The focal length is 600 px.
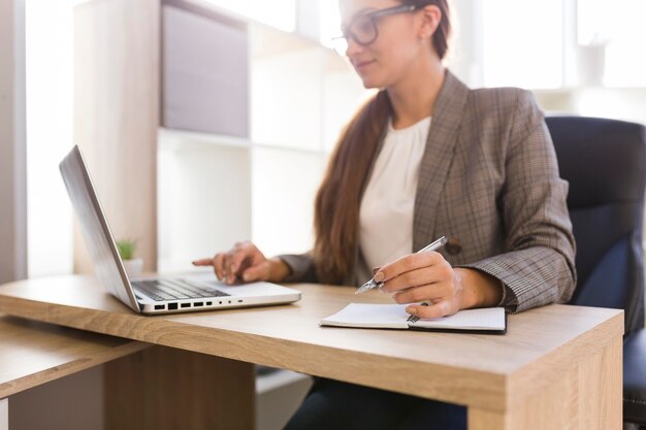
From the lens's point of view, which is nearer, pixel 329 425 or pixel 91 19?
pixel 329 425

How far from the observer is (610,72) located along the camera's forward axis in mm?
2621

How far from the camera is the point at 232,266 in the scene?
1.07 meters

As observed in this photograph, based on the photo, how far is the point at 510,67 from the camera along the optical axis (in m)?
2.96

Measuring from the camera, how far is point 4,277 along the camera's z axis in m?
1.32

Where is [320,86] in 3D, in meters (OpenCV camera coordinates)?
(-0.01, -0.45, 2.09)

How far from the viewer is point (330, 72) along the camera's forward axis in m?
2.40

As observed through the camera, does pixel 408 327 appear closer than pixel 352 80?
Yes

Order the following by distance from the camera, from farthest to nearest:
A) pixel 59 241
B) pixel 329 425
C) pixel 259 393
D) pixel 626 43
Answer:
pixel 626 43 → pixel 259 393 → pixel 59 241 → pixel 329 425

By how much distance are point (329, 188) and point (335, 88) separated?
1.15m

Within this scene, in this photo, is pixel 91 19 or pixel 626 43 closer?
pixel 91 19

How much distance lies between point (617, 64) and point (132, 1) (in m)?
2.07

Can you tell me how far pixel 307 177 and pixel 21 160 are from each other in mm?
1030

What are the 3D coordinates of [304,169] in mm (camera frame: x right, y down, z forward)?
(-65, -163, 2160)

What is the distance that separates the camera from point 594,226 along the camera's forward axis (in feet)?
3.96

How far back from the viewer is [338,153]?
140cm

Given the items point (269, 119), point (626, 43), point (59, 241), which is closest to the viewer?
point (59, 241)

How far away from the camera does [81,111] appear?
1.54 meters

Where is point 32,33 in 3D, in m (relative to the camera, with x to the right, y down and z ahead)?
(-0.68, -0.43, 1.41)

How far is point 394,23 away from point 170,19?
26.2 inches

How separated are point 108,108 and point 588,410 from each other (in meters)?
1.30

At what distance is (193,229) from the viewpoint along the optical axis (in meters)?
1.89

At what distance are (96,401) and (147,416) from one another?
138 mm
